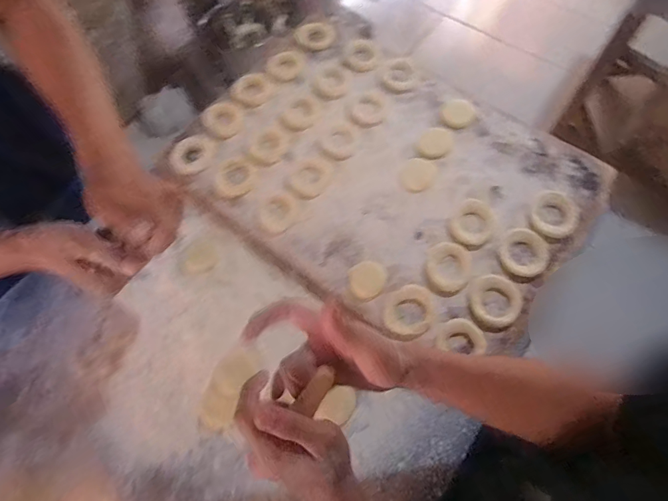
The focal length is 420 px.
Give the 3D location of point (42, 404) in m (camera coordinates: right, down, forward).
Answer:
(-0.369, 0.197, 0.576)

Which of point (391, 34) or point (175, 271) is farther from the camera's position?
point (391, 34)

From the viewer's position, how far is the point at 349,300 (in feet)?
1.88

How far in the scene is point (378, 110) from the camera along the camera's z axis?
27.47 inches

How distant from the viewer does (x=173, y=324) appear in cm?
60.3

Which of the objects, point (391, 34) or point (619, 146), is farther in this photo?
point (391, 34)

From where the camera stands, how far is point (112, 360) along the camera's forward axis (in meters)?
0.60

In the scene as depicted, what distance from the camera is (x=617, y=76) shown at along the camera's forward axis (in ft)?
5.98

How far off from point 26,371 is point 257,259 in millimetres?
326

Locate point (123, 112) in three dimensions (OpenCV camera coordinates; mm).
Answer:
(-880, -584, 1877)

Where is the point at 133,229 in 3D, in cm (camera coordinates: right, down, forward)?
(-19.9, -2.1, 44.6)

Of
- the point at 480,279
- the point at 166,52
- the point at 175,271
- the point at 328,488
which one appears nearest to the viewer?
the point at 328,488

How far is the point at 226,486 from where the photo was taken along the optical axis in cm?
53.0

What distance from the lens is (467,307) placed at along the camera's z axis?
1.810 ft

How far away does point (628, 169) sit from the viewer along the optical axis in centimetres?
164.9

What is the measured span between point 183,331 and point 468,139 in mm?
513

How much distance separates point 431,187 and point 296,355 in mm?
368

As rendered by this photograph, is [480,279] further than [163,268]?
No

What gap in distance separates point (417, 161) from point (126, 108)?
165.1 cm

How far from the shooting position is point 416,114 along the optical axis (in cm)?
68.5

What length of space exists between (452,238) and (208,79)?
5.846 feet

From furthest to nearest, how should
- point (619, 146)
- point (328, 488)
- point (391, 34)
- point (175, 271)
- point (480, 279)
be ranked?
point (391, 34) → point (619, 146) → point (175, 271) → point (480, 279) → point (328, 488)

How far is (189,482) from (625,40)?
220.3 centimetres
